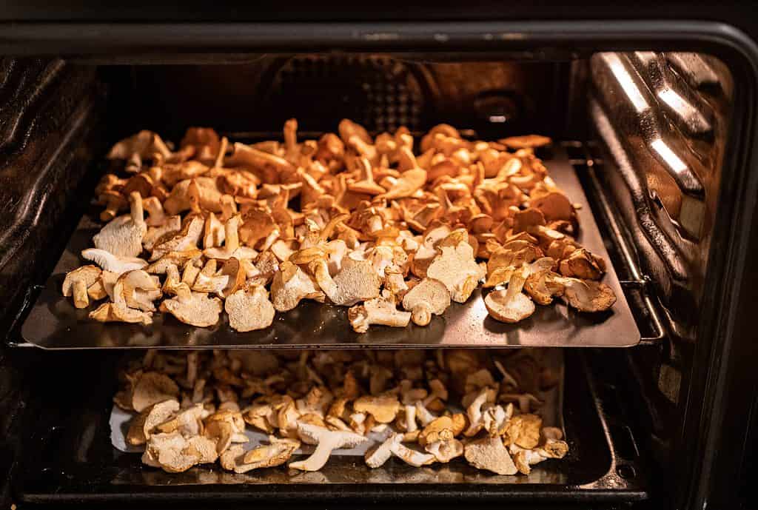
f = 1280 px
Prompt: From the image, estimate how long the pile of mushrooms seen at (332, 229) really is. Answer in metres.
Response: 0.376 m.

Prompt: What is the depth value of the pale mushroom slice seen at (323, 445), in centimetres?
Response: It's about 92.2 cm away.

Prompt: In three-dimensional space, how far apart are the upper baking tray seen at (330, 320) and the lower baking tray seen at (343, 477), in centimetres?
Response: They're about 11.3 cm apart.

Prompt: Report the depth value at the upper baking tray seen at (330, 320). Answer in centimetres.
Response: The upper baking tray seen at (330, 320) sits about 89.9 cm away.

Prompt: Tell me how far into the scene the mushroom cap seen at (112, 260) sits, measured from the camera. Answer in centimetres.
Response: Approximately 95.0 cm.

